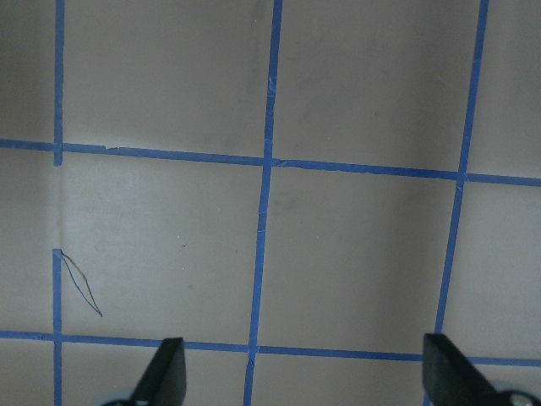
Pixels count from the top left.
[request] What's the camera's distance to the point at (7, 282)?
Options: 27.3 centimetres | 48.1 centimetres
[reply] 48.1 centimetres
[request] Tell me if the point at (221, 374) is beyond 100 centimetres from the camera.
Options: No | Yes
[reply] No
[request] Taking 80 centimetres as the threshold, is the point at (76, 320) beyond it from the camera?
Options: No | Yes
[reply] No
[request] Distance of the point at (386, 302) from the lens?
Options: 19.3 centimetres | 31.0 centimetres | 49.9 centimetres
[reply] 49.9 centimetres
[request] Work out how far the point at (352, 39) is from the camera's viewpoint.
Options: 10.3 centimetres | 21.5 centimetres | 4.9 centimetres | 45.2 centimetres
[reply] 45.2 centimetres
[request] Depth estimate for the point at (123, 39), please.
Options: 24.0 centimetres | 44.4 centimetres
[reply] 44.4 centimetres
